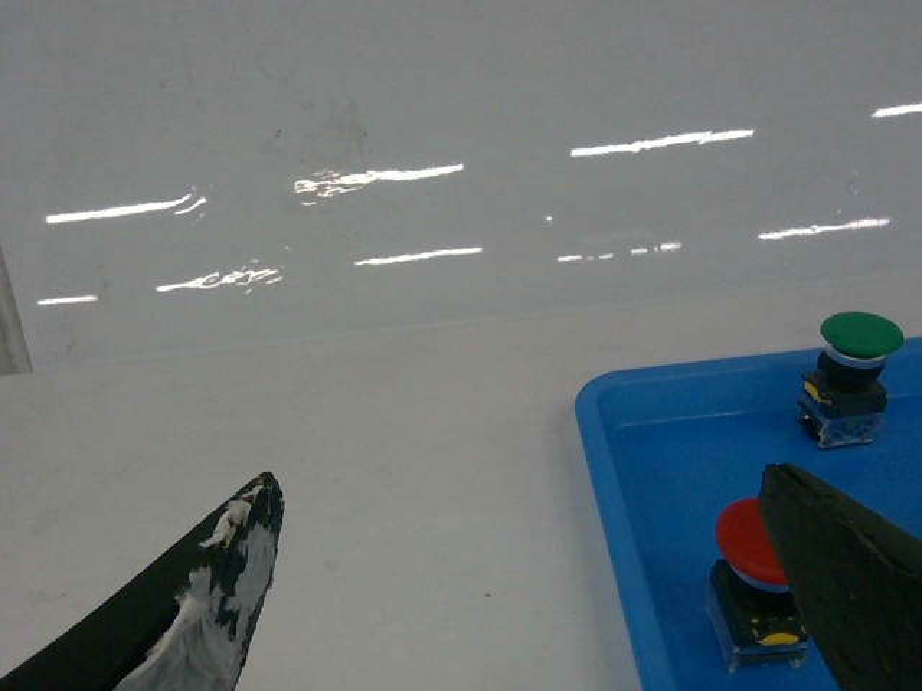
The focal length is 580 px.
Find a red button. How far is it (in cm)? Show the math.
Location: (746, 557)
Edges: (731, 504), (758, 580)
Size in pixels = √((758 - 731)² + (580 - 504)²) = 81 px
Actual size ≈ 3.0 cm
Depth = focal length · actual size / size in pixels = 580 · 3.0 / 81 = 21.5 cm
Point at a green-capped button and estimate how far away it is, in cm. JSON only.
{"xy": [859, 334], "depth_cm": 30.9}
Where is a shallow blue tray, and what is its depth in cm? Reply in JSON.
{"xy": [680, 438], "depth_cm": 36.5}
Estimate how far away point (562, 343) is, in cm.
48.0
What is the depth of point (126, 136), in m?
0.508
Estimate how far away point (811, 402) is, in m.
0.339
